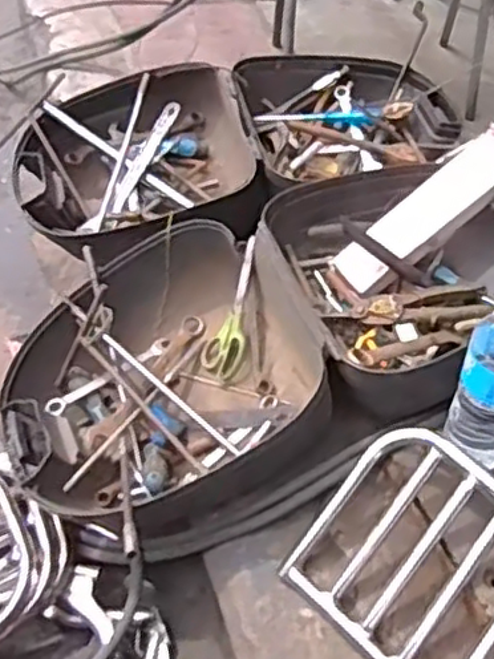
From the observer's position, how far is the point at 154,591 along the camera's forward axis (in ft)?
3.466

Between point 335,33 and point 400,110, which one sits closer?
point 400,110

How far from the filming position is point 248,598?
0.955m

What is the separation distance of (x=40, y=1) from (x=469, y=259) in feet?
4.156

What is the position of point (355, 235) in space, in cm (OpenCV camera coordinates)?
(16.2, -14.0, 116.4)

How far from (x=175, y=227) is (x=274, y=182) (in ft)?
0.649

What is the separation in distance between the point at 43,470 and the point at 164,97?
70.9cm

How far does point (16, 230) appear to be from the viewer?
154.4cm

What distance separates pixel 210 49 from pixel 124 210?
0.660 meters

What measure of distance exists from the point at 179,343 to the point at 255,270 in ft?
0.507

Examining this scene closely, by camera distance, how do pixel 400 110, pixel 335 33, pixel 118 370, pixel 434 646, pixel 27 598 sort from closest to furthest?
pixel 434 646
pixel 27 598
pixel 118 370
pixel 400 110
pixel 335 33

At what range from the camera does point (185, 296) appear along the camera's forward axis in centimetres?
120.1

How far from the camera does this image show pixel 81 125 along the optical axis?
136.2cm

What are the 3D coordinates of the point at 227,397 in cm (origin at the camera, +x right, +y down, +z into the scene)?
(-2.6, 9.5, 113.1)

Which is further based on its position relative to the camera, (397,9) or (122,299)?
(397,9)

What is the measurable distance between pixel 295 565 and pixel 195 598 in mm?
174

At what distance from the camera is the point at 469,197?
1140 millimetres

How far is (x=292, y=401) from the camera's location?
3.507ft

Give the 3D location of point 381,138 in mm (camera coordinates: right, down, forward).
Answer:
(243, -344, 1392)

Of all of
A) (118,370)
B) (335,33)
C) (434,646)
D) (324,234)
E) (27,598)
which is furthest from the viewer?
(335,33)

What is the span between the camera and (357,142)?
4.604 ft

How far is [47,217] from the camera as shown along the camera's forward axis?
50.20 inches
